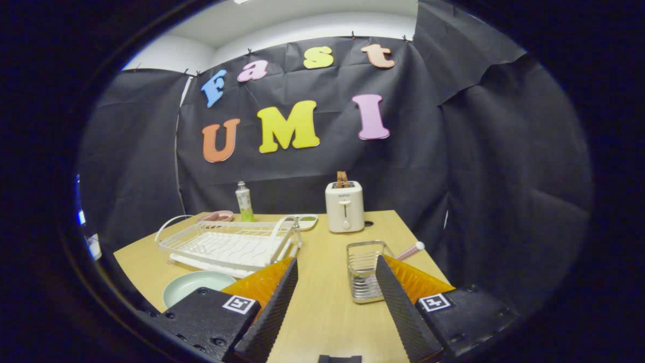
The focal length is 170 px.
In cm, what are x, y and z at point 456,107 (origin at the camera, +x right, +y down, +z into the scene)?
(64.3, -43.9, 58.5)

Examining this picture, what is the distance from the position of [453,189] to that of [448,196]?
2.47 inches

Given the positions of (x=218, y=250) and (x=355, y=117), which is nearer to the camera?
(x=218, y=250)

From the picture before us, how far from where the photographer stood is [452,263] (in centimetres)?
65.2

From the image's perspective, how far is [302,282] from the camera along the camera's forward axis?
10.96 inches

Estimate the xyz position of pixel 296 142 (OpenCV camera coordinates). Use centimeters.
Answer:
(-14.0, -23.6, 90.1)

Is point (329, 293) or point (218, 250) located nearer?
point (329, 293)

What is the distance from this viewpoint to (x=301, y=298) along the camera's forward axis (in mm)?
227

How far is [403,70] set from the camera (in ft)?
2.502

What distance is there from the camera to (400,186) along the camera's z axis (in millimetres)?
857

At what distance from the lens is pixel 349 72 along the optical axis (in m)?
0.830

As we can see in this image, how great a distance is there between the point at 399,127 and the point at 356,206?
1.983ft

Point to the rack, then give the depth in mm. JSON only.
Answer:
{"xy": [229, 244], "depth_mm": 455}

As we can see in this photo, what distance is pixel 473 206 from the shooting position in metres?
0.557

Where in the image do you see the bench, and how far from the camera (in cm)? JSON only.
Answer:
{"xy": [320, 311], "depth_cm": 19.1}

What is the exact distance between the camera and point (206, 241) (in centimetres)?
45.8

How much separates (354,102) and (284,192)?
26.66 inches

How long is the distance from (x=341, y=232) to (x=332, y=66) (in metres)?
1.038

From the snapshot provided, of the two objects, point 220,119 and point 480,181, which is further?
point 220,119
